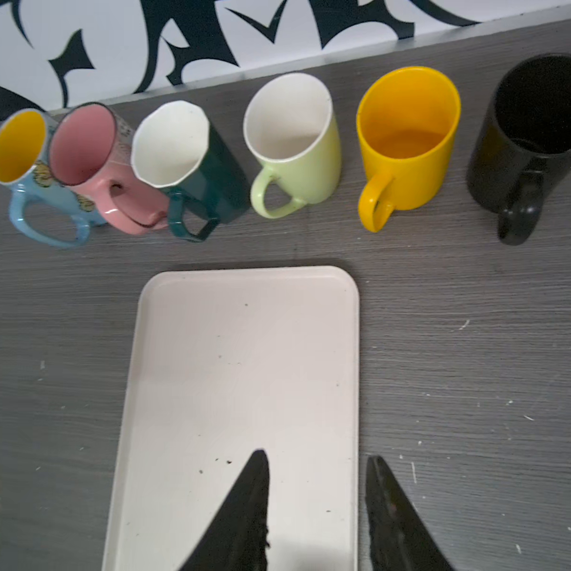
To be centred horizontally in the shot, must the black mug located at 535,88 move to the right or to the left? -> left
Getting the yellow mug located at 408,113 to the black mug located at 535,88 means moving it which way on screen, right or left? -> right
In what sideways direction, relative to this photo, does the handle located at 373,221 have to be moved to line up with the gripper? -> left
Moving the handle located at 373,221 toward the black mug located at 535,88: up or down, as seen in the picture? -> up
